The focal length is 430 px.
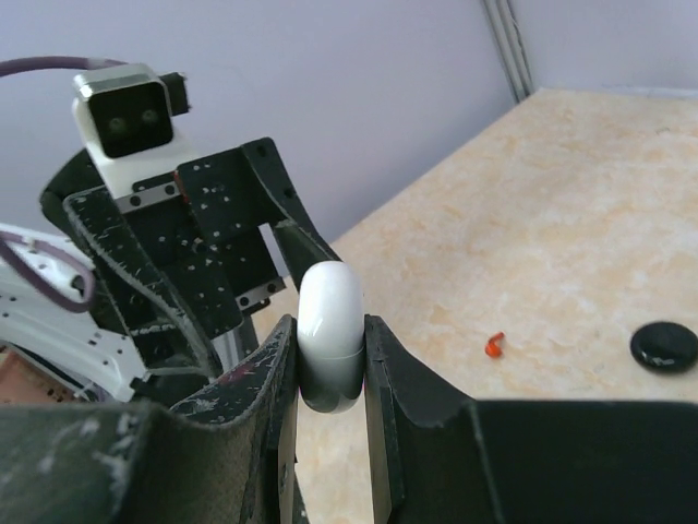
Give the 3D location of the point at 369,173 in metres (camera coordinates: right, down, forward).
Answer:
(0.040, -0.180, 0.833)

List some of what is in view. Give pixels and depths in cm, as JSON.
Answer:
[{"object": "red earbud", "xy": [494, 345], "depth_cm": 44.9}]

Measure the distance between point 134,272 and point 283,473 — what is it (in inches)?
5.77

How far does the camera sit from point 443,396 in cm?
7.9

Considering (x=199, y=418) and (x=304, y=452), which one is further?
(x=304, y=452)

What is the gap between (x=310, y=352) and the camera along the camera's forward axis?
0.394ft

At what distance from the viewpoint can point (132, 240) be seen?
20.9 centimetres

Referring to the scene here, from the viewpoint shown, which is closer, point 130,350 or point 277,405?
point 277,405

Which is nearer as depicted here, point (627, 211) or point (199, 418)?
point (199, 418)

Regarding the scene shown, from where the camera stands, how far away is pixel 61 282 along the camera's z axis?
357 mm

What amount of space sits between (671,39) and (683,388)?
48.2 cm

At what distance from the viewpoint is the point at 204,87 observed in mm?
682

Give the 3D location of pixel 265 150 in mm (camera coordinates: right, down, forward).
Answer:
(-50, -69, 257)

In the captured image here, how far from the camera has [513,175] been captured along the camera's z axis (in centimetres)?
66.5

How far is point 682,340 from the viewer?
1.139 feet

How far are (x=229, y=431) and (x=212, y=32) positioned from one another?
0.742 m

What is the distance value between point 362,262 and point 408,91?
1.123ft

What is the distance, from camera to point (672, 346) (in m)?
0.348
